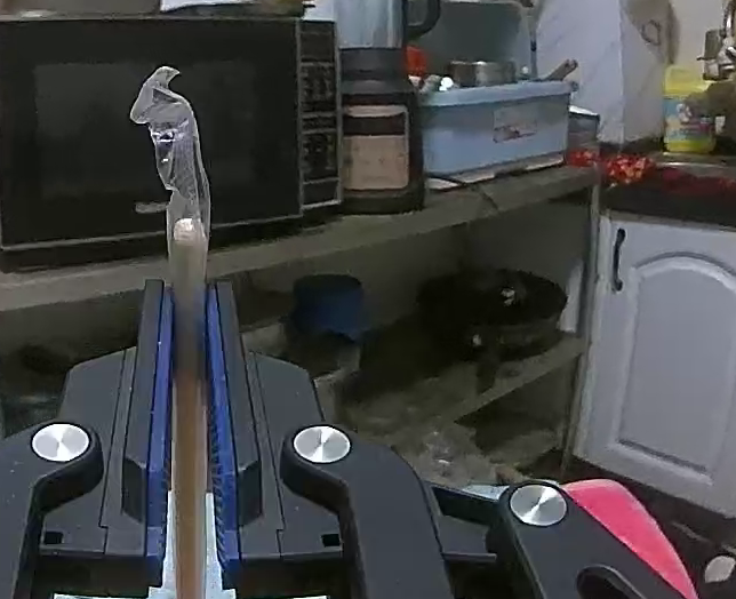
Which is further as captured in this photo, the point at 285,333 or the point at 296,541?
the point at 285,333

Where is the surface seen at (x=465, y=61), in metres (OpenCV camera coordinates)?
(0.204, -0.452, 1.318)

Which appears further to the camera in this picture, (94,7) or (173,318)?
(94,7)

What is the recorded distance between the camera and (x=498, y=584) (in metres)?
0.078

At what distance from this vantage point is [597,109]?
1.636 m

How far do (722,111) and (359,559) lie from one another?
1.756 m

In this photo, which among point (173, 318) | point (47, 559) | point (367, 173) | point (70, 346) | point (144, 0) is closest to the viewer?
point (47, 559)

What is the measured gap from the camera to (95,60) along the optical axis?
2.271 feet

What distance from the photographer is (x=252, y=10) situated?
822 millimetres

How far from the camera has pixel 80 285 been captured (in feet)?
2.397

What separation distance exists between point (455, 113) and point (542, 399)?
2.404ft

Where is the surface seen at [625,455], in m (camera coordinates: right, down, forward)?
(0.589, 0.369, 1.490)

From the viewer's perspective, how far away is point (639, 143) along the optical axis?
1671 millimetres

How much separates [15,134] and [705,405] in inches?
51.96

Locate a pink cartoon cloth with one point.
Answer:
[623, 526]

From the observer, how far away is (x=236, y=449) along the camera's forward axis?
8.7 centimetres

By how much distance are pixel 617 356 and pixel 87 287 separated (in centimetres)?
112.6

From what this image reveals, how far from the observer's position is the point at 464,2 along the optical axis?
1.289 metres
